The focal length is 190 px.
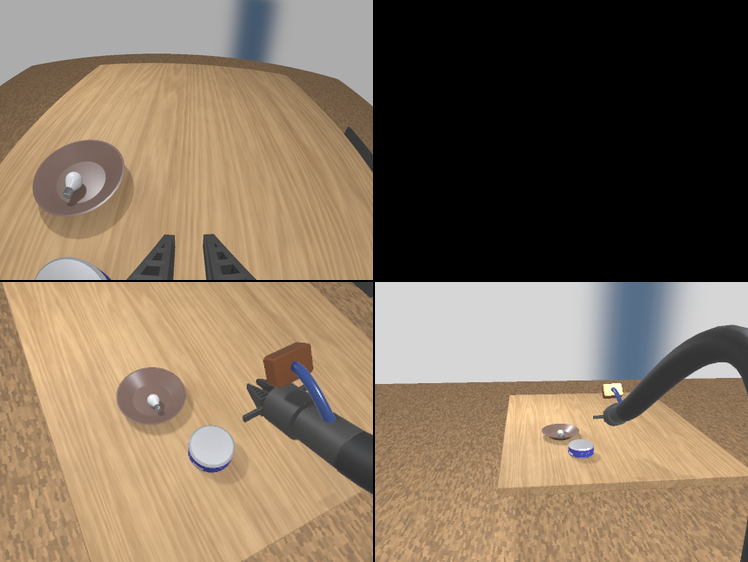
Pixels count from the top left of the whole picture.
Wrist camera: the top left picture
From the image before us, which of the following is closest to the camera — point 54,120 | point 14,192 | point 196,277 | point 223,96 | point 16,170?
point 196,277

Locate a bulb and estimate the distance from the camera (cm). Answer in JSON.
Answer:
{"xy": [72, 184], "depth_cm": 21.3}

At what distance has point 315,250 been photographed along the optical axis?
174 millimetres

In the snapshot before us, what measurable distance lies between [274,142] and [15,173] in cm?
47.5

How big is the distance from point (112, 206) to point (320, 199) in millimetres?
297

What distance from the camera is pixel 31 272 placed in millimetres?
130

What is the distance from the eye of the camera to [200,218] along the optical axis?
8.52 inches

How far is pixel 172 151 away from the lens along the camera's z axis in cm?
30.6

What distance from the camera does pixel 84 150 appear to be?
277mm

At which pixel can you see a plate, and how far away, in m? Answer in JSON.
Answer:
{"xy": [93, 172], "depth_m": 0.257}

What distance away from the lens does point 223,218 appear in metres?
0.216

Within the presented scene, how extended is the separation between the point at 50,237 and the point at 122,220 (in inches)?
3.83

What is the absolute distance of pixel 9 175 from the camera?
0.232 meters

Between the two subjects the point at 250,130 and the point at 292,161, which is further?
the point at 250,130

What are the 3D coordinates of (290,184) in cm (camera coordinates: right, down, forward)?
(15.9, 6.8, 25.9)

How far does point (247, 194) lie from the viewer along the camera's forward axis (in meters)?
0.246

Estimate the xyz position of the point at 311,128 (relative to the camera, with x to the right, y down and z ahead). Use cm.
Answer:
(29.3, -2.6, 38.7)

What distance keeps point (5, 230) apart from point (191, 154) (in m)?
0.310
